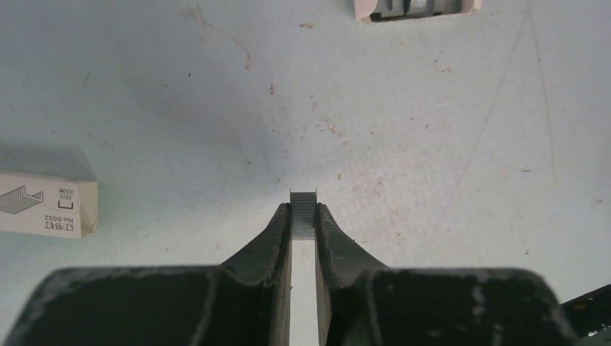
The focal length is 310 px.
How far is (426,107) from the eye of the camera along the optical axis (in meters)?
0.180

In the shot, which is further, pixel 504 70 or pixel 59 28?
pixel 504 70

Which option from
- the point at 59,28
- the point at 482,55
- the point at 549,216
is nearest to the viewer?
the point at 59,28

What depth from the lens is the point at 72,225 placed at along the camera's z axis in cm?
15.6

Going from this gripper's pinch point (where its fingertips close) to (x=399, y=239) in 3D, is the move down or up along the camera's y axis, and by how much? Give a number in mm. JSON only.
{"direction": "down", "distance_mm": 25}

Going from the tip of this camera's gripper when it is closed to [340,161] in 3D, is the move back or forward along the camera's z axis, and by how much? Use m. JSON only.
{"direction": "forward", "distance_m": 0.033}

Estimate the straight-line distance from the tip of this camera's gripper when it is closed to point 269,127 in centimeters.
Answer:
5.3

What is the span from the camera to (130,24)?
0.152m

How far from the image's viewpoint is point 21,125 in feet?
0.518

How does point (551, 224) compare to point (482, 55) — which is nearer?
point (482, 55)

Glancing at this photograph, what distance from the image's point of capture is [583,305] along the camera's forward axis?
0.234m

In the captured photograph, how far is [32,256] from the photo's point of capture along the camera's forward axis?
0.175 meters

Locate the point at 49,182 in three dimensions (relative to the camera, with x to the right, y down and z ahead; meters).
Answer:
(-0.127, 0.004, 0.151)

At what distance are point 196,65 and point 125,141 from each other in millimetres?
56

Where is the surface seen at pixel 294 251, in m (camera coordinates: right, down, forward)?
(-0.008, 0.048, 0.193)

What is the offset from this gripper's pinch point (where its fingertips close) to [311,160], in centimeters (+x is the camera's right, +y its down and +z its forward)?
(0.4, -2.6, 3.0)

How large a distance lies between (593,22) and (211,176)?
0.238 metres

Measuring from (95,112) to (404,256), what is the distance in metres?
0.199

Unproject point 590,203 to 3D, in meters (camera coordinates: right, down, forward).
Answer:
(0.194, 0.020, 0.210)

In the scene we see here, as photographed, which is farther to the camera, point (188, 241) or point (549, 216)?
point (549, 216)

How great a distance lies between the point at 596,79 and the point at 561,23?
0.143 feet

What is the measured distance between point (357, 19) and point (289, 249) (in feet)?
0.392

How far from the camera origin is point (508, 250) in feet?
0.694

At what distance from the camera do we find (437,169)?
0.191 meters

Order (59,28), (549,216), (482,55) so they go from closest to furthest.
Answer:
(59,28)
(482,55)
(549,216)

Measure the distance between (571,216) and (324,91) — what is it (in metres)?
0.192

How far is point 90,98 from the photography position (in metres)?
0.158
